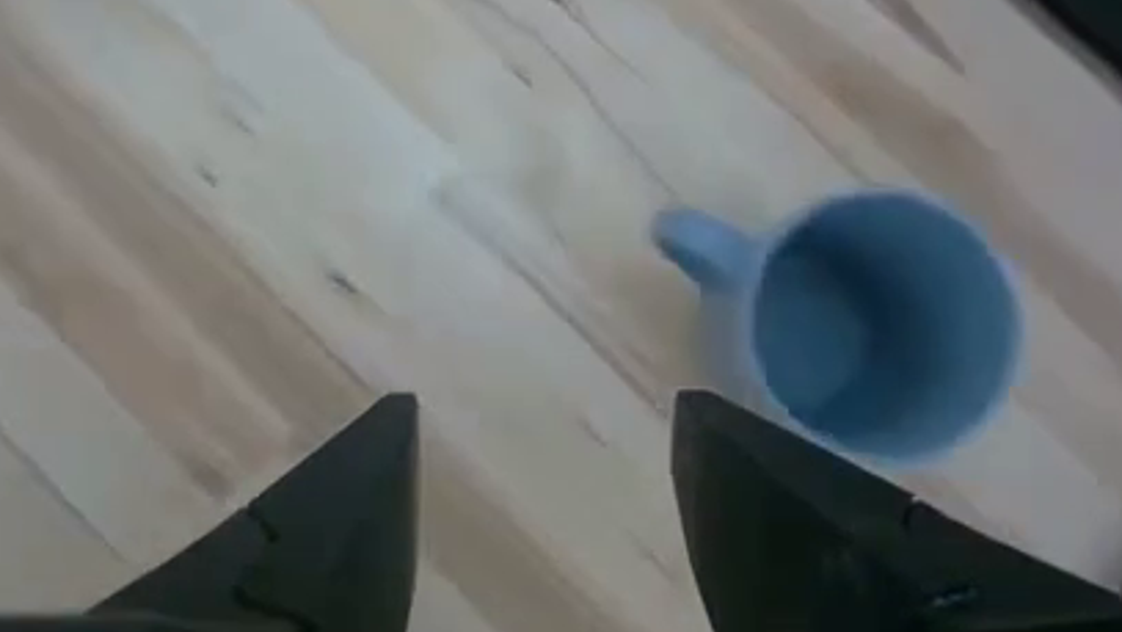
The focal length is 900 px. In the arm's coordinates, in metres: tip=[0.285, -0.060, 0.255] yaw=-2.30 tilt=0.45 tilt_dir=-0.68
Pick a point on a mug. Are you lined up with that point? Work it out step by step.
Mug: at (858, 302)
Going straight down, the gripper lands at: (503, 370)
Gap right in the picture ≈ 0.147 m
Gap up in the picture ≈ 0.029 m
Picture right, in the arm's axes = (cos(yaw), sin(yaw)) = (cos(-2.30), sin(-2.30)) = (-0.666, -0.746)
Picture up, in the arm's axes = (-sin(yaw), cos(yaw)) = (0.746, -0.666)
Move = gap right × picture right + gap up × picture up = 0.147 × (-0.666, -0.746) + 0.029 × (0.746, -0.666) = (-0.076, -0.129) m
Target = tip + move = (0.285, -0.060) + (-0.076, -0.129) = (0.209, -0.189) m
Distance to move = √((-0.076)² + (-0.129)²) = 0.150 m
Lined up (within 0.02 m)? 0.150 ≥ 0.02, so no
